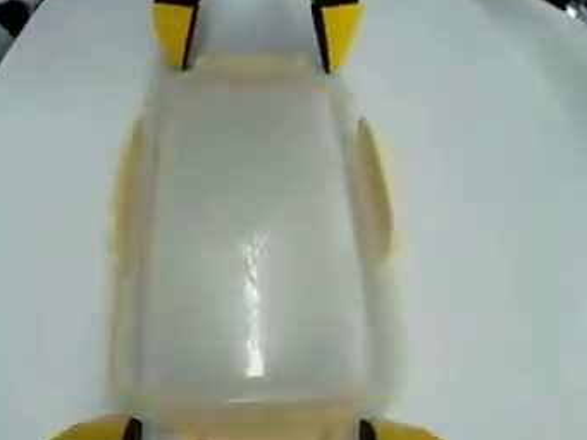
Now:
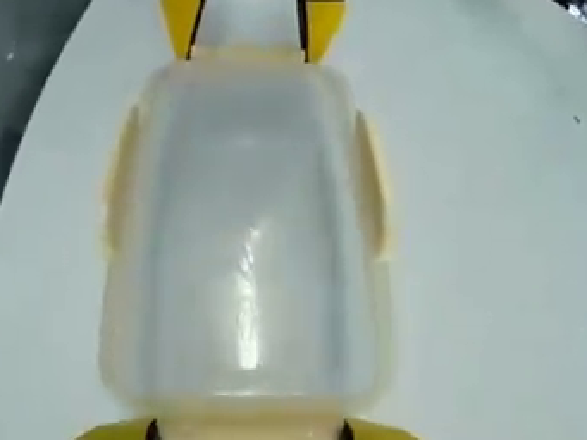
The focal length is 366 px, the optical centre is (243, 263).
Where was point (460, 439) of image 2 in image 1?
out of view
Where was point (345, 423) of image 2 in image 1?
on the gripper
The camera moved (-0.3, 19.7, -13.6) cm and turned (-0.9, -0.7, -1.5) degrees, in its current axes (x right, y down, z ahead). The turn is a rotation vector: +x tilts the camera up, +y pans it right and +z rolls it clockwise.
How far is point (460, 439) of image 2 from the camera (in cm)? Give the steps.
Same point in image 1: out of view, so can't triangulate
Estimated depth ≈ 17.1 cm
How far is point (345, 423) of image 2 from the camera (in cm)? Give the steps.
Same point in image 1: it moves with the camera, so can't triangulate
Estimated depth ≈ 10.6 cm
